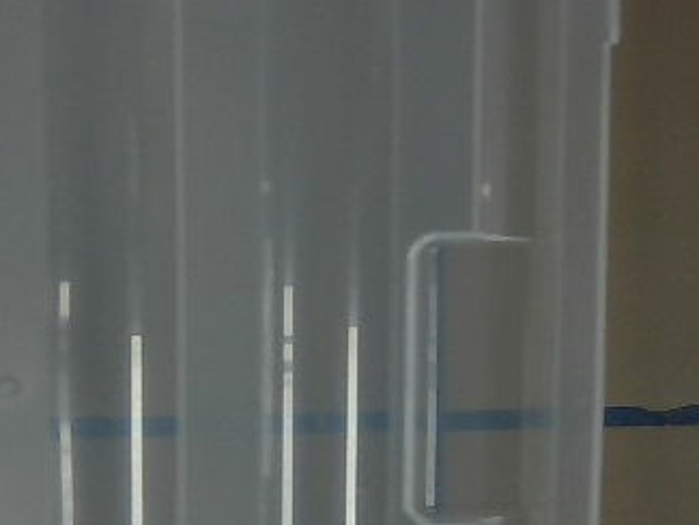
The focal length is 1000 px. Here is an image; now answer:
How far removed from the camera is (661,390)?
48.8 cm

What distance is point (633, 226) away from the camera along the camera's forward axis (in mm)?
484

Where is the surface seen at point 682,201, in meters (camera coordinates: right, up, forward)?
(0.161, 0.030, 0.484)

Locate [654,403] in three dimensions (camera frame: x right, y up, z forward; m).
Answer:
(0.150, -0.069, 0.488)

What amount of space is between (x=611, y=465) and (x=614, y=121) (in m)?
0.168

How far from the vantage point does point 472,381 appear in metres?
0.483

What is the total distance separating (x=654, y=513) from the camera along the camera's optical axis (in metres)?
0.491

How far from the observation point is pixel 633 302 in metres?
0.486

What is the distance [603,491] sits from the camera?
491 mm

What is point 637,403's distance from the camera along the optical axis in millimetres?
488

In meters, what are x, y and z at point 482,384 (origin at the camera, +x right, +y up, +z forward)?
(0.065, -0.059, 0.483)

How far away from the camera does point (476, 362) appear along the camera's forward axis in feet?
1.584

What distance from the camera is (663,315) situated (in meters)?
0.486
